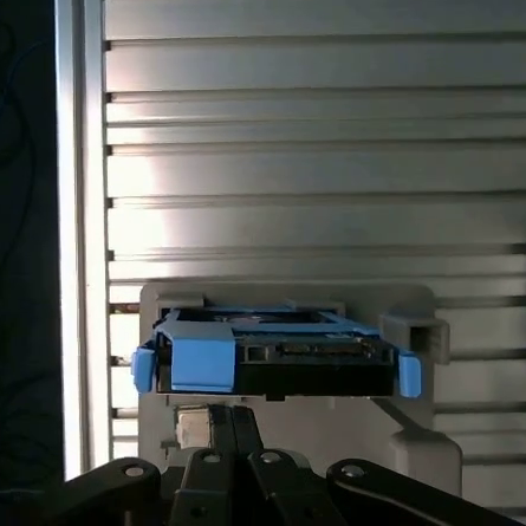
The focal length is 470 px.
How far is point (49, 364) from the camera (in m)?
1.170
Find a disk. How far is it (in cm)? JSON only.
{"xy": [294, 367], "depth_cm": 19.6}
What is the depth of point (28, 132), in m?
1.173
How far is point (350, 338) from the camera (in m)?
0.211
